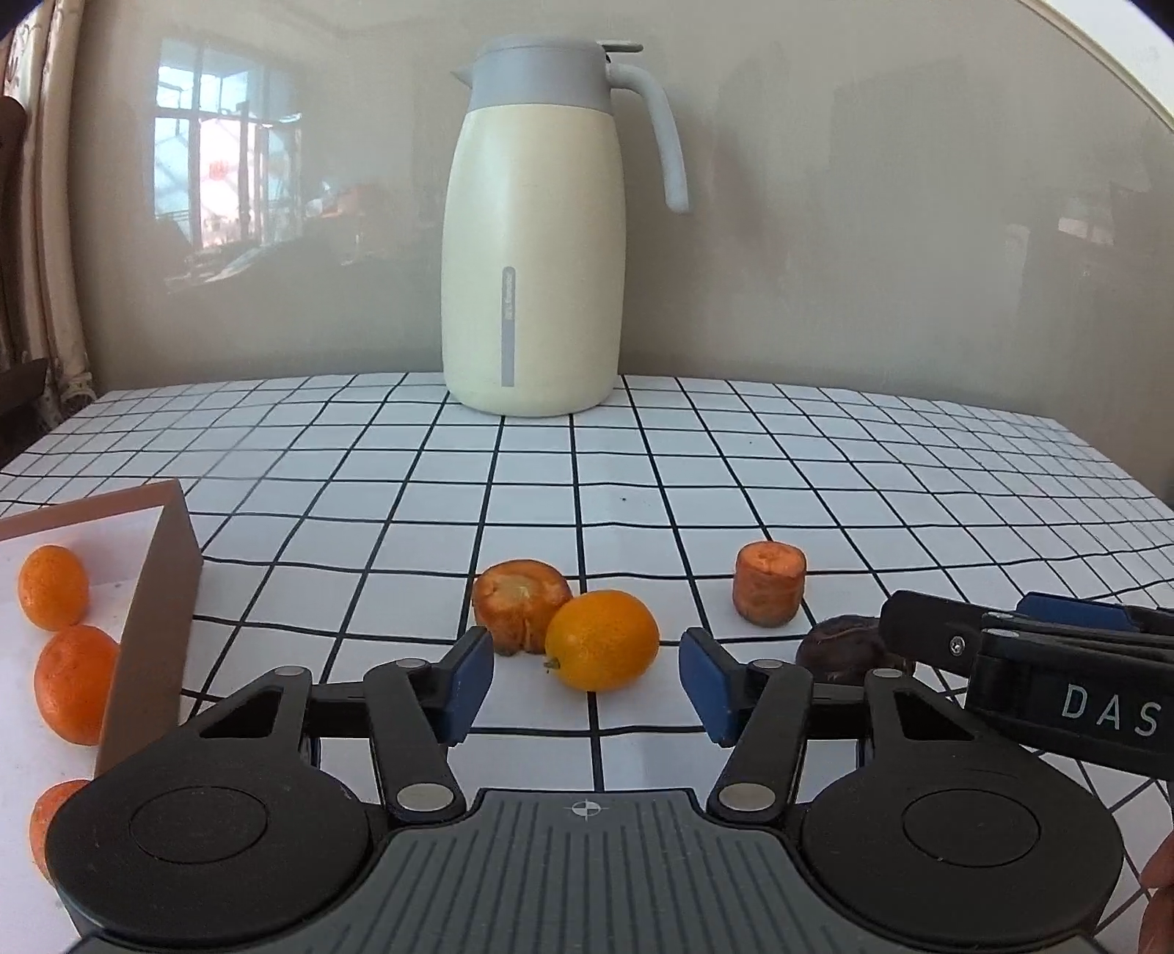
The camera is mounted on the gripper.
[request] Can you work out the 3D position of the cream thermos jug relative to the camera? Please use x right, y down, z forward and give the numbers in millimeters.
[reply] (-32, -170, 311)
